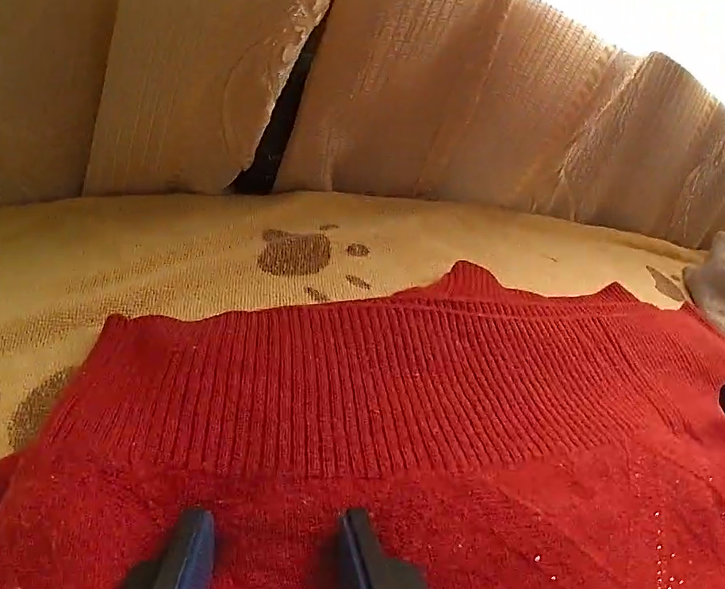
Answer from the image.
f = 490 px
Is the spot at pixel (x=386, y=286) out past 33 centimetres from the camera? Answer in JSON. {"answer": false}
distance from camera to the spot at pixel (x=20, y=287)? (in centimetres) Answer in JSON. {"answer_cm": 17.7}
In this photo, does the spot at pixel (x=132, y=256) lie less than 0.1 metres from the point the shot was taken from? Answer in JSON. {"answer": false}
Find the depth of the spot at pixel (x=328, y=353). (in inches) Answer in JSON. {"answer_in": 6.5}
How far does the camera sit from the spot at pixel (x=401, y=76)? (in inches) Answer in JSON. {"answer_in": 9.6}
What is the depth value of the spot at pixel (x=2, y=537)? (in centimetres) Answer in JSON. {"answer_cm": 7.9}
